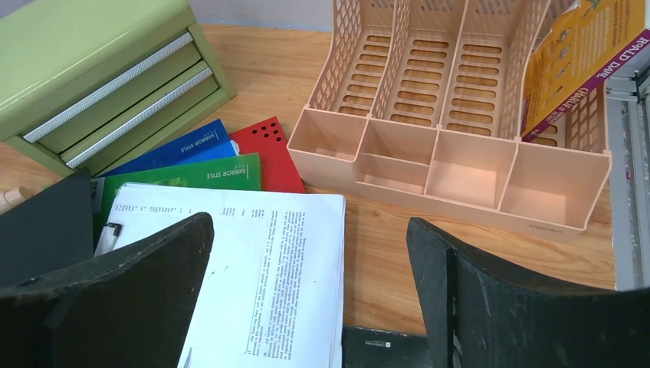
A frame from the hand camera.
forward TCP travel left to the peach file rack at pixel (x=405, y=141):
21.1 cm
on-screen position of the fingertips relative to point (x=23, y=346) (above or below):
above
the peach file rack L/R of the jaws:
right
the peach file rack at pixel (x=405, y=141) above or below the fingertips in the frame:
above
